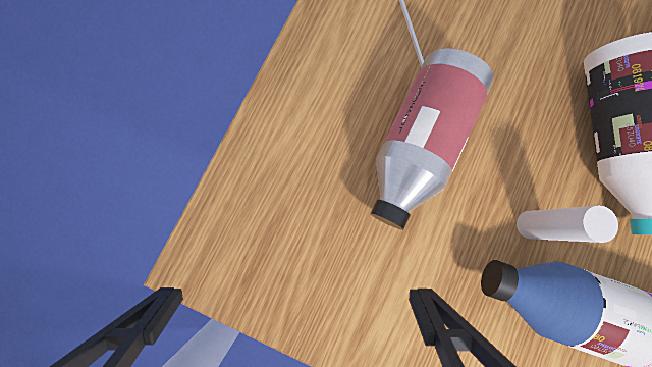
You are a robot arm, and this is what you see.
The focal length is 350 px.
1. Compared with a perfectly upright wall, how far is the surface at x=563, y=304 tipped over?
Approx. 61 deg
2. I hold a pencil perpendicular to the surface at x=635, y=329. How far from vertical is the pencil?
Approx. 4 deg
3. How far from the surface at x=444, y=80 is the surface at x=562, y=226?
Approx. 14.3 cm
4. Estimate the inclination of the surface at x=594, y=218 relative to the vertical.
Approx. 90 deg
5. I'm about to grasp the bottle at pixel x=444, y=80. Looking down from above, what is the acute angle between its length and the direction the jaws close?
Approx. 63 deg
